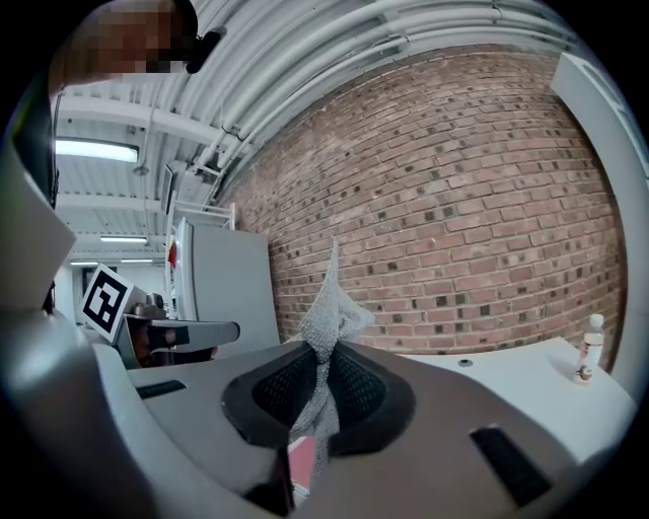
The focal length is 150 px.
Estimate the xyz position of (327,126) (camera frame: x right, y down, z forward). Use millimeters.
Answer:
(16, -936, 827)

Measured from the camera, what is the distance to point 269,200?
3.736 ft

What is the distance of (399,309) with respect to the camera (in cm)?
62.5

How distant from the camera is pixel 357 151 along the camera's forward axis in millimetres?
719

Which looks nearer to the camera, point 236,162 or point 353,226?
point 353,226

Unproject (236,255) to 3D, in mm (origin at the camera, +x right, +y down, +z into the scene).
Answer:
(-514, -49, 823)

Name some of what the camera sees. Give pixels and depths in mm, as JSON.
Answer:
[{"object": "cloth", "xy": [332, 310], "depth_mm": 91}]

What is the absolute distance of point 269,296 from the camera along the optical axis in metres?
0.973

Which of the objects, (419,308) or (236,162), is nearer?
(419,308)

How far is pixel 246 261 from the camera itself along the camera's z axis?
87.5cm

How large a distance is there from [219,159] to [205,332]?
1.901 metres

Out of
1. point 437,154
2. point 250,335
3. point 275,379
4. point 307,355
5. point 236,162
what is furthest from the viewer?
point 236,162

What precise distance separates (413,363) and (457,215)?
68.8 centimetres

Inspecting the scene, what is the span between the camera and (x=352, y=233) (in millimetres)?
749

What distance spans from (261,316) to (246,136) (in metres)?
1.529

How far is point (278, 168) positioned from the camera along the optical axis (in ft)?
3.559

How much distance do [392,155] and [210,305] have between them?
117.3 centimetres

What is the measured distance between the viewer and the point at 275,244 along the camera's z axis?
1087 mm
